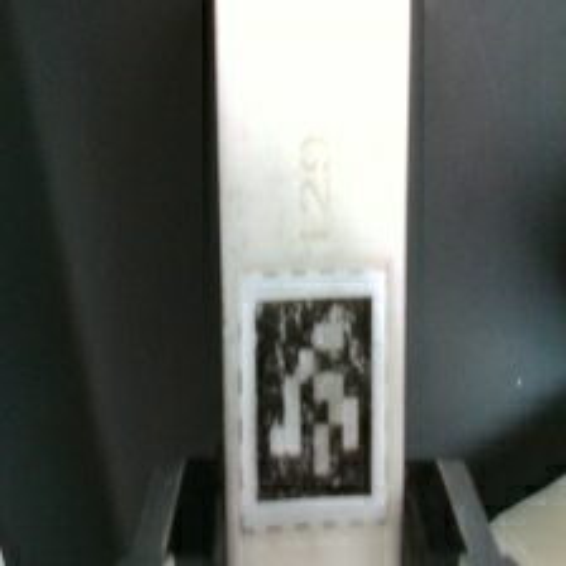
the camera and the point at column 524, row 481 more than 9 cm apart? yes
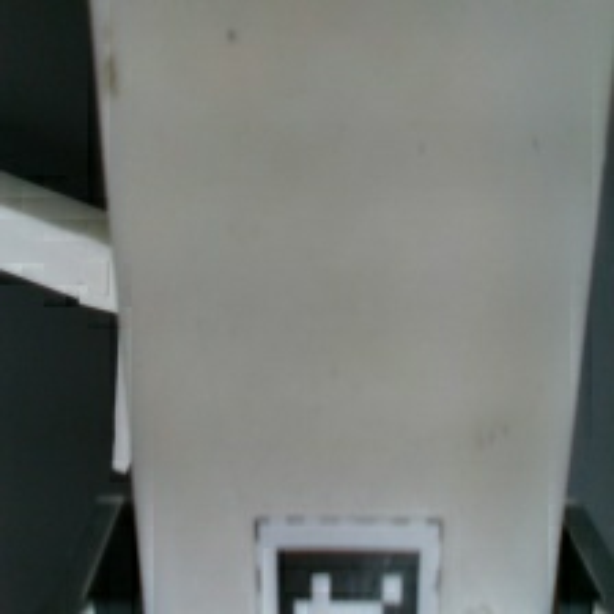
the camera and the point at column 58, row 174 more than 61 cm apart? no
